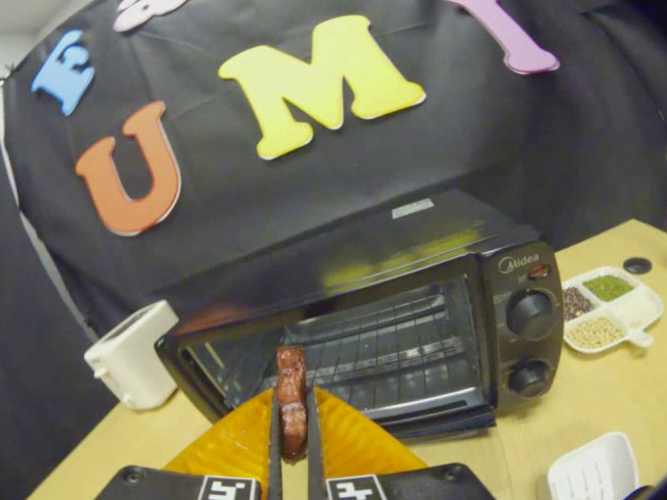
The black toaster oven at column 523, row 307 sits 0.18 metres from the camera.
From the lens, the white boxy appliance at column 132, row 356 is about 0.42 metres away.
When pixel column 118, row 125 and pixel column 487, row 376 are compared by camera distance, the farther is pixel column 118, row 125.
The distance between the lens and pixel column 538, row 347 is 0.19 metres.
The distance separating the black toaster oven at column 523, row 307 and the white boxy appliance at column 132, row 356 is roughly 0.55 metres.
